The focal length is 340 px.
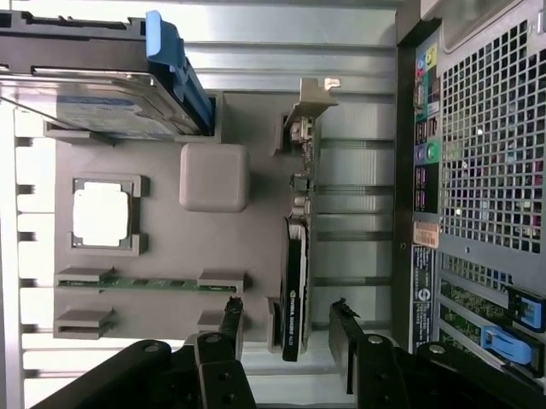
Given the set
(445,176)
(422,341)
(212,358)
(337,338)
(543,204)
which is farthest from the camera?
(422,341)

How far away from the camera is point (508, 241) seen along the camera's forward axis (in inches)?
6.75

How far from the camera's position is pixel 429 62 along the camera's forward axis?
0.246 m

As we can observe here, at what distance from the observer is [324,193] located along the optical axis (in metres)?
0.290

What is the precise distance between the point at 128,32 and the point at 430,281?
10.67 inches

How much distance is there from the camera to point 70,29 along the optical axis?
0.127 meters

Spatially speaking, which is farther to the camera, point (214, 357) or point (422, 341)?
point (422, 341)

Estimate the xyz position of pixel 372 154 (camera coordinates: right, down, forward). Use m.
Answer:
(0.086, -0.046, 0.289)

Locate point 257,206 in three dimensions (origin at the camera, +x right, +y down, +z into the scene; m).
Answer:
(-0.013, -0.002, 0.283)

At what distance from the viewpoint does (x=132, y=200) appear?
269 mm

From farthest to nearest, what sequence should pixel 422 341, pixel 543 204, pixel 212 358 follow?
1. pixel 422 341
2. pixel 543 204
3. pixel 212 358

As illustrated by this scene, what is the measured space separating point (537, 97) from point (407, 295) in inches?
7.01

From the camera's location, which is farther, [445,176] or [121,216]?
[121,216]

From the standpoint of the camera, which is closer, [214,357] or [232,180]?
[214,357]

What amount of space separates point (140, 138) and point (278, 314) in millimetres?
175

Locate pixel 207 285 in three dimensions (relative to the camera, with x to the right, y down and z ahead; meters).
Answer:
(-0.051, 0.061, 0.264)

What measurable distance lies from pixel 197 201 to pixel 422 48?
22.4 cm

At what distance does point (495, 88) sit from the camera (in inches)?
7.10

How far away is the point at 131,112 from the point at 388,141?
0.206m

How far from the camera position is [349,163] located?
0.289m

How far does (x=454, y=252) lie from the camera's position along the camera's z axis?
21.7 centimetres

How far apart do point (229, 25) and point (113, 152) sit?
144 millimetres

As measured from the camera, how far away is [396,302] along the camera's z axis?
0.924 ft
